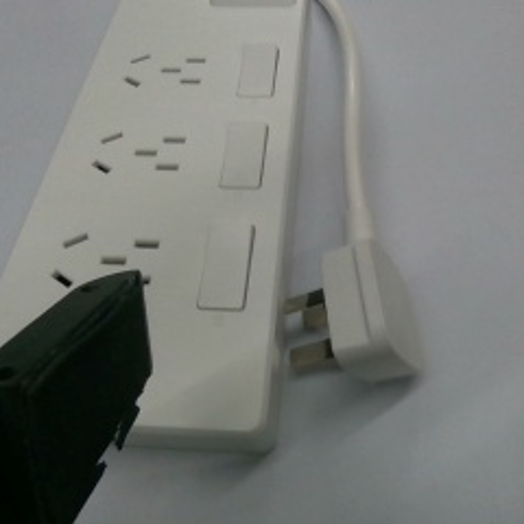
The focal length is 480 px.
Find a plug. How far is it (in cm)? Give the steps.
Position in the image: (361, 306)
Edges: (346, 248), (357, 377)
Apparent size = √((357 - 346)² + (377 - 248)²) = 129 px
Real size ≈ 3.6 cm
Depth = focal length · real size / apparent size = 480 · 3.6 / 129 = 13.4 cm
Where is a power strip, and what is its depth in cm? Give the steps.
Position in the image: (167, 191)
Edges: (34, 208), (287, 227)
Apparent size = √((287 - 34)² + (227 - 208)²) = 254 px
Real size ≈ 8.5 cm
Depth = focal length · real size / apparent size = 480 · 8.5 / 254 = 16.1 cm
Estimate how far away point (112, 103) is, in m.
0.18
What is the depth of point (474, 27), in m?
0.24
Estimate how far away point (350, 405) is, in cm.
14.8
